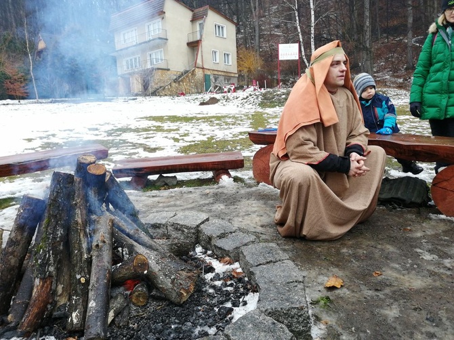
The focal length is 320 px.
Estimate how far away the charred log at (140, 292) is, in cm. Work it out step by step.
Edges: (141, 282), (141, 306)
Actual span ≈ 15.5 cm
Apparent span = 306 - 282 = 24 px
Distance = focal length * actual span / apparent span = 320 * 15.5 / 24 = 206.7 cm
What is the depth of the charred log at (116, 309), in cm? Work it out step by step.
Edges: (127, 297), (107, 321)
Actual span ≈ 19.3 cm
Apparent span = sqrt((127 - 107)^2 + (321 - 297)^2) = 31 px
Distance = focal length * actual span / apparent span = 320 * 19.3 / 31 = 199.2 cm
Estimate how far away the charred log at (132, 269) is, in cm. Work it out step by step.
Edges: (111, 274), (148, 263)
Actual span ≈ 25.4 cm
Apparent span = sqrt((148 - 111)^2 + (274 - 263)^2) = 39 px
Distance = focal length * actual span / apparent span = 320 * 25.4 / 39 = 208.4 cm
